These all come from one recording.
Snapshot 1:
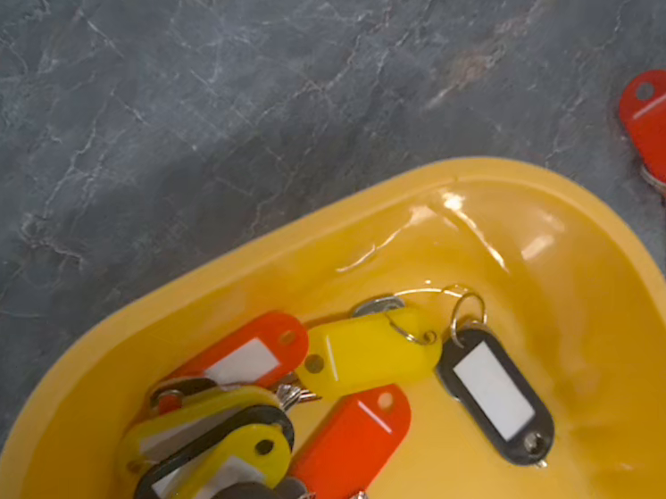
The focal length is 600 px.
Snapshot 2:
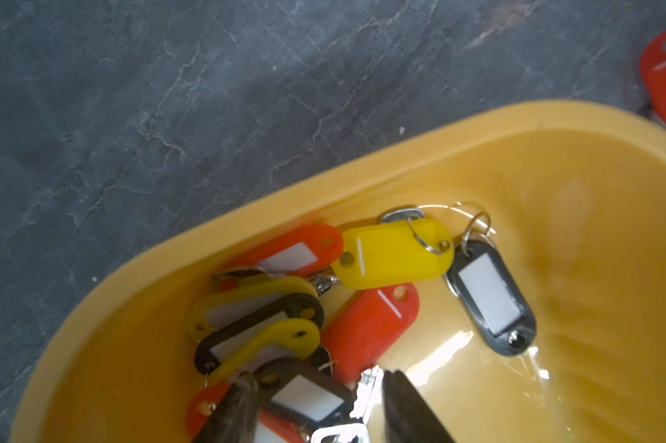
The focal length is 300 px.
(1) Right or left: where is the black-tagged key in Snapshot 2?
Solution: Right
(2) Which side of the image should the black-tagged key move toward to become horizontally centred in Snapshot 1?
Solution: Left
